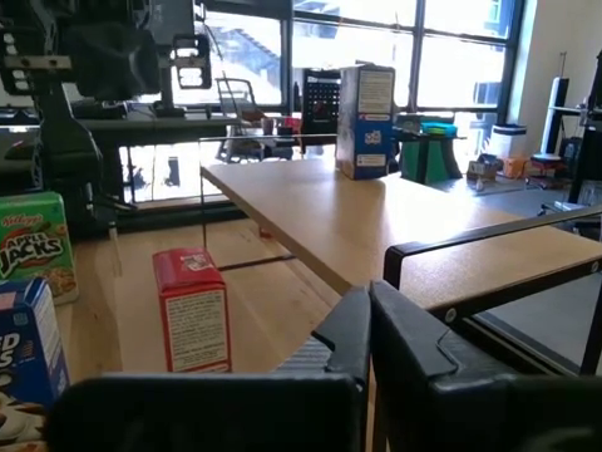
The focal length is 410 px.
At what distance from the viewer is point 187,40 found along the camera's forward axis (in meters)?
0.43

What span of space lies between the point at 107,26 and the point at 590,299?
281.7 cm

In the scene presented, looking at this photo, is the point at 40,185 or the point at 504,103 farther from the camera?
the point at 504,103

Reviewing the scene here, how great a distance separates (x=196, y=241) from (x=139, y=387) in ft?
2.19

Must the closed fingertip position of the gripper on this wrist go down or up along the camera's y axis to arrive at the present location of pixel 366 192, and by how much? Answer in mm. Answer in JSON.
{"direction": "up", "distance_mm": 52}

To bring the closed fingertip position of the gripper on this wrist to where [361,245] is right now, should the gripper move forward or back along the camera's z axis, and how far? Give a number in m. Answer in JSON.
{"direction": "forward", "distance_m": 0.161}

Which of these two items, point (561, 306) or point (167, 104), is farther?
point (561, 306)

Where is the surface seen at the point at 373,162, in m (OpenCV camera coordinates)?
(0.083, -0.072, 0.456)

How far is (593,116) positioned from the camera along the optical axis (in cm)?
291.5

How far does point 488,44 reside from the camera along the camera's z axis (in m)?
4.71

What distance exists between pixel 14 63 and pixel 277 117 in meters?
3.03

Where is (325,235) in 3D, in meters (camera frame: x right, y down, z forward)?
(0.018, 0.007, 0.289)

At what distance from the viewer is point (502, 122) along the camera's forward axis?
16.421 feet

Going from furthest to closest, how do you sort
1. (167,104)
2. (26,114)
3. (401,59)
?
(401,59) → (26,114) → (167,104)

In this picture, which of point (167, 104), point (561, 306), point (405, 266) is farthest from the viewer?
point (561, 306)

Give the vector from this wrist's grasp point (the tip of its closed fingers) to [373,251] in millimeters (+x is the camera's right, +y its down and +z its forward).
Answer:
(28, -2, 149)

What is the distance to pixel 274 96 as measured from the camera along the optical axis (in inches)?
161.26

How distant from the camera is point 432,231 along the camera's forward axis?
0.29m

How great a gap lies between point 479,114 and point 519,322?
3.56m

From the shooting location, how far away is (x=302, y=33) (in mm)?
4020

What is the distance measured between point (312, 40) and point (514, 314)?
3.21 m

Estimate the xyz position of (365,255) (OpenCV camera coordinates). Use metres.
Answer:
(0.041, 0.019, 0.254)

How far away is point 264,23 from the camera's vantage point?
12.715ft

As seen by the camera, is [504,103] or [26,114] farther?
[504,103]

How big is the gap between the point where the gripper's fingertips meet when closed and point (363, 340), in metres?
0.04

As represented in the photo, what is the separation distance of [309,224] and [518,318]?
225.0 centimetres

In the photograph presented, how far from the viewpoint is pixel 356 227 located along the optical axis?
304 millimetres
